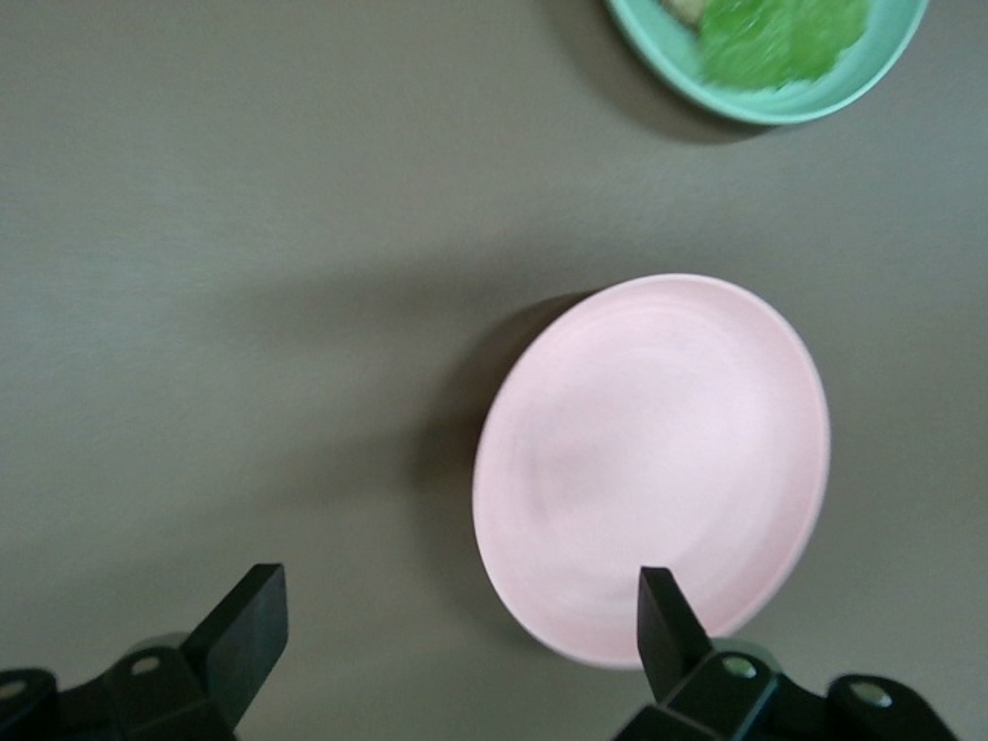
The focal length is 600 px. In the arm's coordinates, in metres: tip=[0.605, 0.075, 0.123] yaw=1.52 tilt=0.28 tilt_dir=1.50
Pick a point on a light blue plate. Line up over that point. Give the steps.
Light blue plate: pixel (667, 45)
Spot straight below the gripper: (399, 479)
Error right in the image ≈ 0.136 m
Error up in the image ≈ 0.211 m
Image right, in the arm's axes = (cos(yaw), sin(yaw)) = (cos(1.52), sin(1.52)) = (0.051, 0.999)
Image up, in the arm's axes = (-sin(yaw), cos(yaw)) = (-0.999, 0.051)
Move = error right * image right + error up * image up = 0.136 * (0.051, 0.999) + 0.211 * (-0.999, 0.051) = (-0.204, 0.147) m
Goal = tip + move = (0.605, 0.075) + (-0.204, 0.147) = (0.401, 0.222) m
Distance to move = sqrt((-0.204)^2 + 0.147^2) = 0.251 m
Lined up to begin with (within 0.02 m)? 0.251 >= 0.02, so no
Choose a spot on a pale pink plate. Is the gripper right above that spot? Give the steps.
Pale pink plate: pixel (656, 436)
Spot straight below the gripper: (399, 479)
Error right in the image ≈ 0.139 m
Error up in the image ≈ 0.013 m
Image right, in the arm's axes = (cos(yaw), sin(yaw)) = (cos(1.52), sin(1.52)) = (0.051, 0.999)
Image up, in the arm's axes = (-sin(yaw), cos(yaw)) = (-0.999, 0.051)
Move = error right * image right + error up * image up = 0.139 * (0.051, 0.999) + 0.013 * (-0.999, 0.051) = (-0.006, 0.140) m
Goal = tip + move = (0.605, 0.075) + (-0.006, 0.140) = (0.599, 0.215) m
Distance to move = sqrt((-0.006)^2 + 0.140^2) = 0.140 m
Lined up (within 0.02 m)? 0.140 >= 0.02, so no
